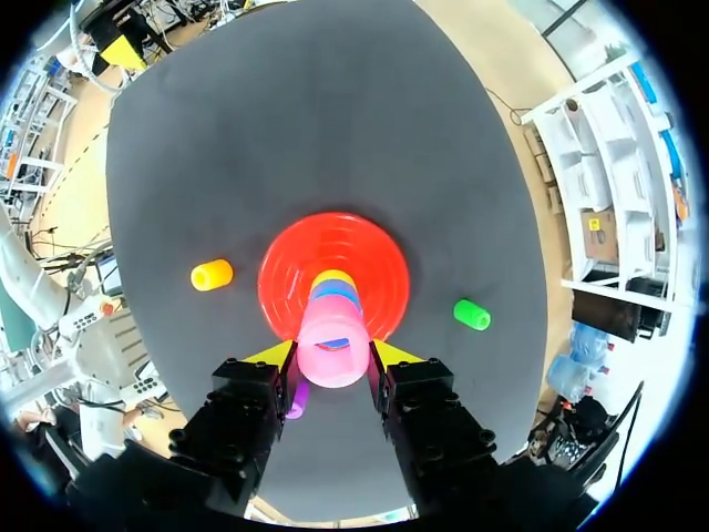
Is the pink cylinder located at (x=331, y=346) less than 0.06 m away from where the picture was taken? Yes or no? No
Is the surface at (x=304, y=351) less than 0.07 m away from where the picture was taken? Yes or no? No
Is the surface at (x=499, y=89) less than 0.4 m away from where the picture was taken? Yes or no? No
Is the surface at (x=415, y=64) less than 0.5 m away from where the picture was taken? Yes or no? Yes
